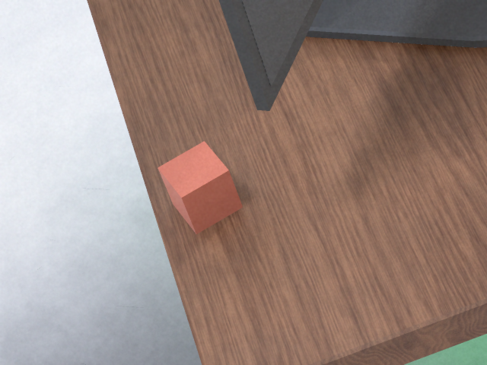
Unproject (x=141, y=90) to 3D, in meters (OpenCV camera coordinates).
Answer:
(-0.071, -0.064, 1.219)

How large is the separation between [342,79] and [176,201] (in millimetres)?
148

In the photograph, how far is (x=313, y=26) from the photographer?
47.41 inches

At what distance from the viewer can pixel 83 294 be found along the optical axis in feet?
7.64

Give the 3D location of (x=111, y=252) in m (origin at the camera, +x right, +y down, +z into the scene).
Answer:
(-0.178, 0.095, 2.368)

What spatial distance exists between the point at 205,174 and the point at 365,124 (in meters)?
0.12

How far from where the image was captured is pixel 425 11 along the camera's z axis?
1.19 meters

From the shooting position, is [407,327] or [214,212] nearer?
[407,327]

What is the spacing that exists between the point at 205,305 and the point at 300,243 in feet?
0.23

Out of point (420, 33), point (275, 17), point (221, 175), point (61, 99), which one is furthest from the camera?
point (61, 99)

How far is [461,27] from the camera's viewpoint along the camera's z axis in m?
1.17

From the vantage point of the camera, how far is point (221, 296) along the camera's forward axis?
1068 millimetres

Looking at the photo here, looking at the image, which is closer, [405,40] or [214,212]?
[214,212]

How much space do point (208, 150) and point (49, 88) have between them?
1560 mm

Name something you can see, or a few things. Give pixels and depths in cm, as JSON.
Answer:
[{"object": "cube", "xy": [200, 187], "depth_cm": 108.9}]

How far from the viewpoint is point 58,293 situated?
7.681 ft

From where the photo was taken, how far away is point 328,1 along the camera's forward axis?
1.22 metres

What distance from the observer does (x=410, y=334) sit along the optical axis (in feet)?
3.33
